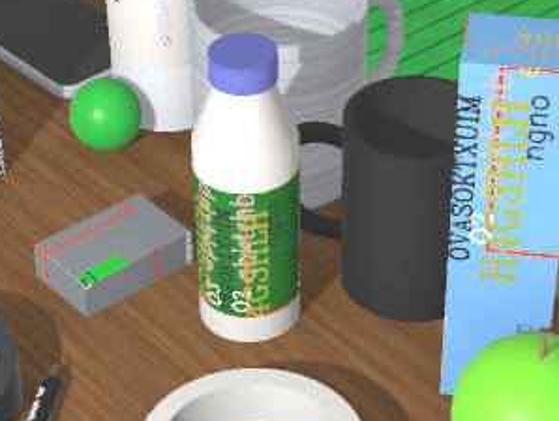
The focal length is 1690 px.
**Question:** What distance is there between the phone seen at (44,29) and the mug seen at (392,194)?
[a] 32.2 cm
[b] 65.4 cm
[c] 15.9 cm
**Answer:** [a] 32.2 cm

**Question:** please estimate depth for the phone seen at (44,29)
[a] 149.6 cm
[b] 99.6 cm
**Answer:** [b] 99.6 cm

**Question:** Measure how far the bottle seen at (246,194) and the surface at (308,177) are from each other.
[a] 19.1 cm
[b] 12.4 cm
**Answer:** [b] 12.4 cm

